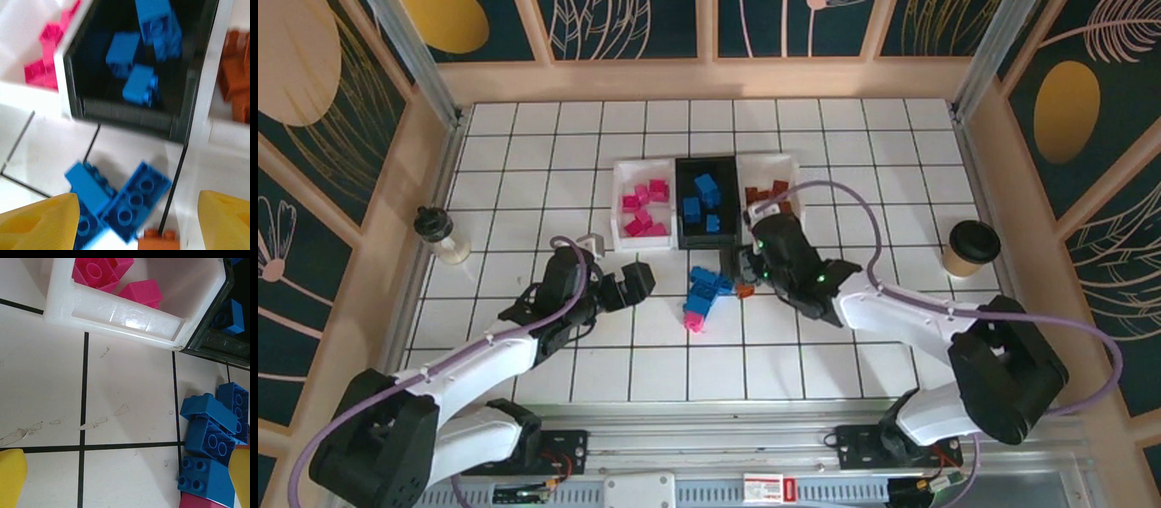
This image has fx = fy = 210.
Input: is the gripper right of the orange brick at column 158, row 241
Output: no
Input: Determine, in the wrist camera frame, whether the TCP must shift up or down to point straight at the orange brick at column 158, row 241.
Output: down
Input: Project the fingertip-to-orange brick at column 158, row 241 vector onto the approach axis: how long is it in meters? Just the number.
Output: 0.032
